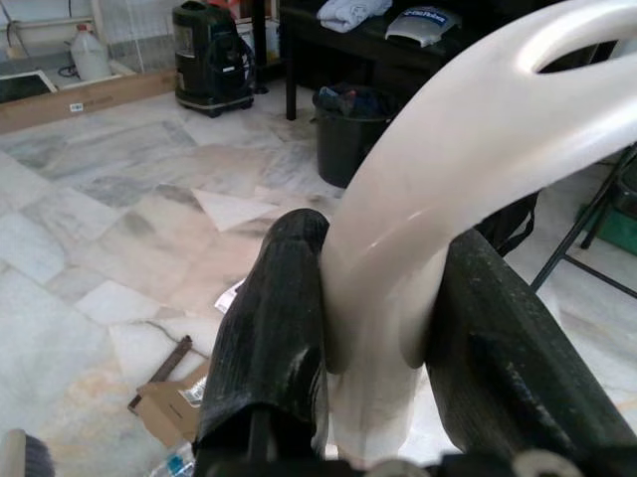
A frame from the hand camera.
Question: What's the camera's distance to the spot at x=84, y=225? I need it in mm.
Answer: about 1161 millimetres

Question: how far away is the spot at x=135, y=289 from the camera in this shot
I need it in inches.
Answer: about 39.0 inches

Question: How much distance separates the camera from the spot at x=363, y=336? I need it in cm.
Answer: about 6.8 centimetres

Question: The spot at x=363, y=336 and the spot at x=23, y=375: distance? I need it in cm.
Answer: about 101.2 centimetres

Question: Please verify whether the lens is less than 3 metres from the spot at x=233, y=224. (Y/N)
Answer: Y

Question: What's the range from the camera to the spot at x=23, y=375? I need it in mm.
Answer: about 827 millimetres

